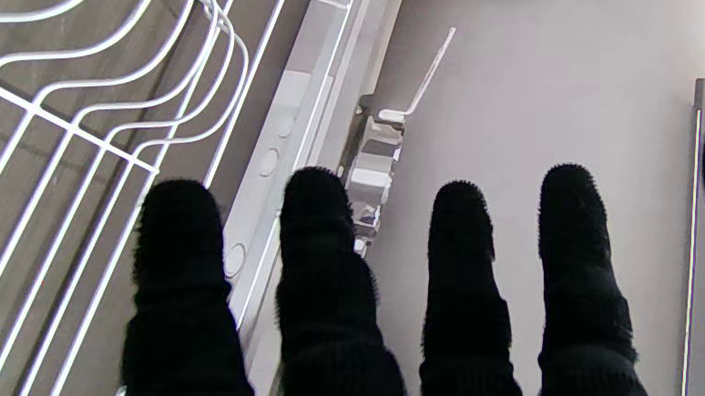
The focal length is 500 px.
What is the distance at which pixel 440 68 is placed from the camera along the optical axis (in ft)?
1.621

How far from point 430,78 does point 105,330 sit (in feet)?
1.108

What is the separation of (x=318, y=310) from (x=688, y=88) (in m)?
0.500

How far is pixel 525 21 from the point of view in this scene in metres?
0.494

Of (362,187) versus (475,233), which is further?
(362,187)

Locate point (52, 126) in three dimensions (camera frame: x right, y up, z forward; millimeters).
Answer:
(-143, 36, 261)

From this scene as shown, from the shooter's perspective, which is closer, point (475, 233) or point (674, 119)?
point (475, 233)

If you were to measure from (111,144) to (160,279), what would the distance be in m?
0.227

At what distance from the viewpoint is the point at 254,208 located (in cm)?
44.8

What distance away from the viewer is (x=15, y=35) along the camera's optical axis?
22.5 centimetres

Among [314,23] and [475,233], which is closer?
[475,233]

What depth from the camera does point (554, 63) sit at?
477 mm

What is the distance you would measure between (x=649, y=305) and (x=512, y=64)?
0.856 ft

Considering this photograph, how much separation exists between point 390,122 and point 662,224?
268 mm

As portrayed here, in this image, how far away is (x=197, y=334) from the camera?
99 millimetres

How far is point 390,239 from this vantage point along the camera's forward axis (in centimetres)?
45.9

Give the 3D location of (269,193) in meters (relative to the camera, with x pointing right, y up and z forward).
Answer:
(-0.068, 0.005, 0.439)

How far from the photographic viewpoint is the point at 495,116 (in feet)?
1.551

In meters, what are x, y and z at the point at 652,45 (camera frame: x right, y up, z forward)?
(0.310, 0.157, 0.462)

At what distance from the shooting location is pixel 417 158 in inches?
18.78

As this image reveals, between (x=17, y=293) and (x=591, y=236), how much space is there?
27.9 cm
